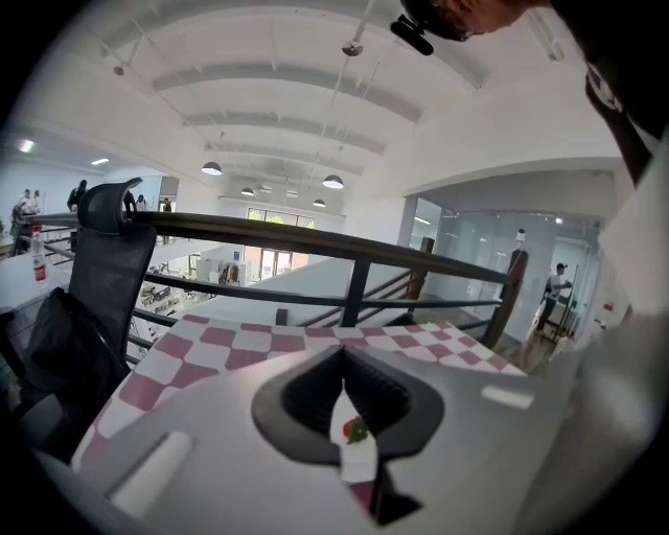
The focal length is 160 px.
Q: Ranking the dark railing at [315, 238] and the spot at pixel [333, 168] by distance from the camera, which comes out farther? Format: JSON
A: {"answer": "spot at pixel [333, 168]"}
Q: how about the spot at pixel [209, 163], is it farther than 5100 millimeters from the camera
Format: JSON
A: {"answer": false}
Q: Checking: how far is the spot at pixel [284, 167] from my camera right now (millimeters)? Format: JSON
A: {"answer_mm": 4390}
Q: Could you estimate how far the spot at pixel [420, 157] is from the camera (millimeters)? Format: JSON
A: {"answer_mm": 2243}
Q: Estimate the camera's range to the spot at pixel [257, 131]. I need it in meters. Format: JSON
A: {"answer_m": 2.804}
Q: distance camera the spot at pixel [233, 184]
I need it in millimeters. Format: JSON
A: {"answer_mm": 4472}
